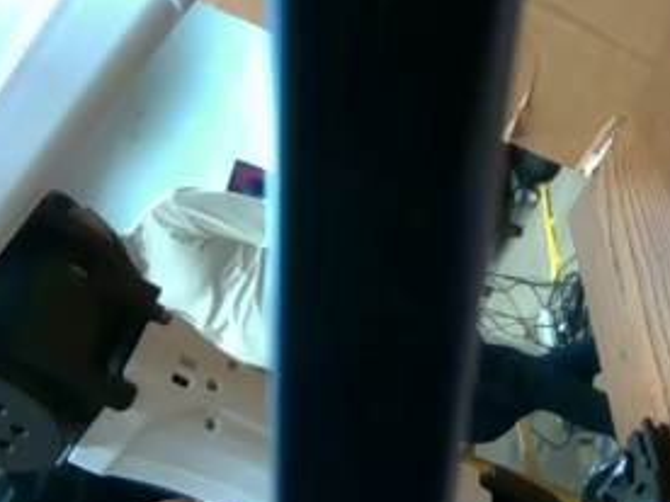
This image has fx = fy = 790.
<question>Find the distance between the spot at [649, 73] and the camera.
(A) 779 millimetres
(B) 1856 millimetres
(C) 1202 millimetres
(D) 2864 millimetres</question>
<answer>A</answer>
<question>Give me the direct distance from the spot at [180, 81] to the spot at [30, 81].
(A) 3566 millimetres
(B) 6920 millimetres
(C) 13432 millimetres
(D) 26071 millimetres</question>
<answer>A</answer>
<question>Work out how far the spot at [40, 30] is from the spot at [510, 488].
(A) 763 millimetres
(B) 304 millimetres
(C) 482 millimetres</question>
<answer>B</answer>
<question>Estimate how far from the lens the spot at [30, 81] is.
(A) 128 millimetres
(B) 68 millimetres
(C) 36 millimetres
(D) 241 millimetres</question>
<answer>D</answer>
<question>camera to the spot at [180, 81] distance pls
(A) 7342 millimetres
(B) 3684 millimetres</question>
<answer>B</answer>
